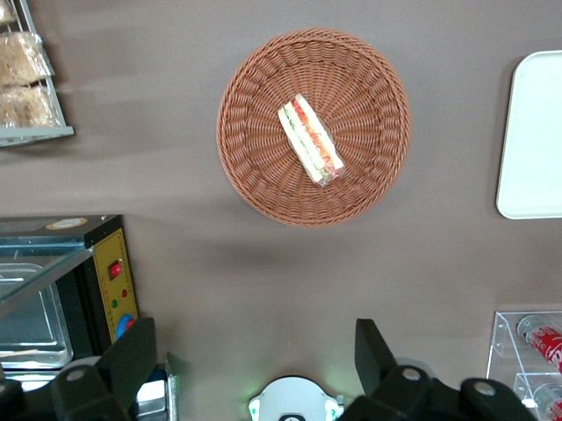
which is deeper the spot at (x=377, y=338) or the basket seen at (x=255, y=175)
basket seen at (x=255, y=175)

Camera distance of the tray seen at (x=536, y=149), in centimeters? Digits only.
56.2

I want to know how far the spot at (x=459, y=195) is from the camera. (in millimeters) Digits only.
591

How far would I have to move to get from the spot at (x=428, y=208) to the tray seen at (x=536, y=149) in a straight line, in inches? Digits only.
7.6

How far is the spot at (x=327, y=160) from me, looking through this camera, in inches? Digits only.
18.3

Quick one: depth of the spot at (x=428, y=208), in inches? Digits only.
23.6

